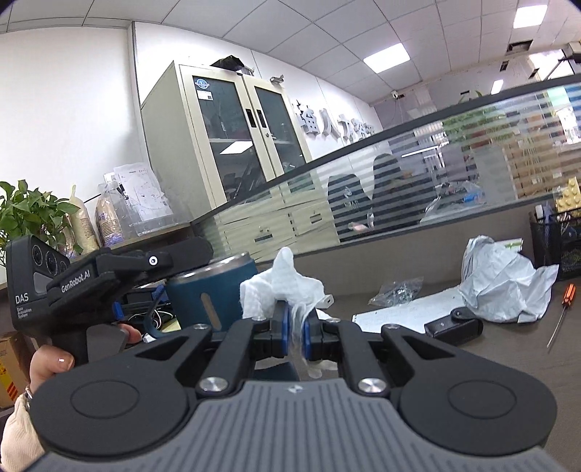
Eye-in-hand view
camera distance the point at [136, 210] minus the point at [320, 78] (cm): -203.7
